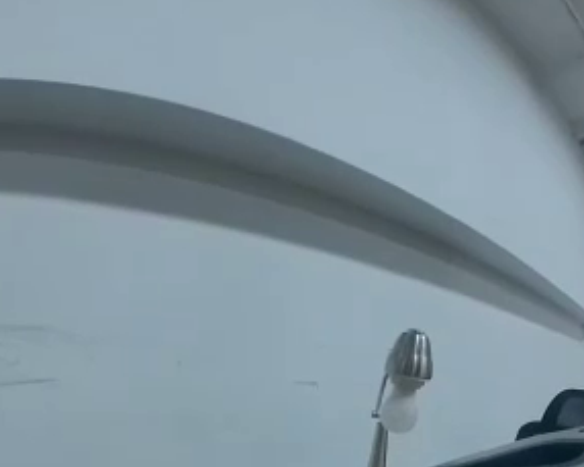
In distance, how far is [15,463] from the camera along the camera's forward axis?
1.170ft

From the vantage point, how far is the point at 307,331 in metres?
0.742

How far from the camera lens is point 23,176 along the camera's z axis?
552mm

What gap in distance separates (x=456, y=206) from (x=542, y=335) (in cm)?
126.8

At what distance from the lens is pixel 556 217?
4.977 ft

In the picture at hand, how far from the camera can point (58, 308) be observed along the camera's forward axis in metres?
0.508

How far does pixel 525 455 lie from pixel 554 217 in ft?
6.374

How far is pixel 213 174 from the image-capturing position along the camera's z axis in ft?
2.465

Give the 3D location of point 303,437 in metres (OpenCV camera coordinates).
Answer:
(0.030, 0.500, 0.646)

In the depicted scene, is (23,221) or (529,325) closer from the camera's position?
(23,221)

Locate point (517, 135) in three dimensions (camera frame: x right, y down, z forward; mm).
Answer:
(1103, -563, 1426)

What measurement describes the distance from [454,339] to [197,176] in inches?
39.68

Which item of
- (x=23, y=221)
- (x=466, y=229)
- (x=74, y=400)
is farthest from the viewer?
(x=466, y=229)

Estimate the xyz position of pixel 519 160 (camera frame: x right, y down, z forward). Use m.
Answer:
(1.062, -0.419, 1.355)

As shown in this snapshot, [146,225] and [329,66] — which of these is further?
[329,66]

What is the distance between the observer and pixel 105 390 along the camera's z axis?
0.494 m

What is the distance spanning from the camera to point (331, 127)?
2.452ft

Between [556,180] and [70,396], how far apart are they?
249.3cm

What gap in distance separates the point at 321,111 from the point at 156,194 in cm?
41.5

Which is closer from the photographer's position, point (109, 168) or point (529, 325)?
point (109, 168)

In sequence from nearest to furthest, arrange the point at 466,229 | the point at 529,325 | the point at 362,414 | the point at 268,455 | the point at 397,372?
the point at 397,372 < the point at 268,455 < the point at 362,414 < the point at 466,229 < the point at 529,325

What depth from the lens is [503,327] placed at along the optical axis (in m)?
1.229

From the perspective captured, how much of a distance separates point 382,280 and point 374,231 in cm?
15.1
